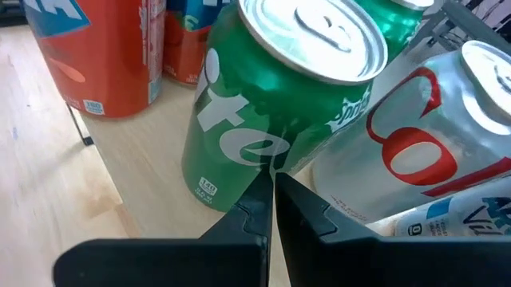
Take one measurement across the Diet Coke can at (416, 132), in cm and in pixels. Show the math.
Real size: about 6.2 cm
Opposite edges: (399, 84), (439, 198)
Size in pixels = sqrt((439 - 399)^2 + (198 - 84)^2) = 121 px
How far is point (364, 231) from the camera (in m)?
0.06
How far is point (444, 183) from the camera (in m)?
0.12
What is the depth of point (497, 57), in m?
0.12
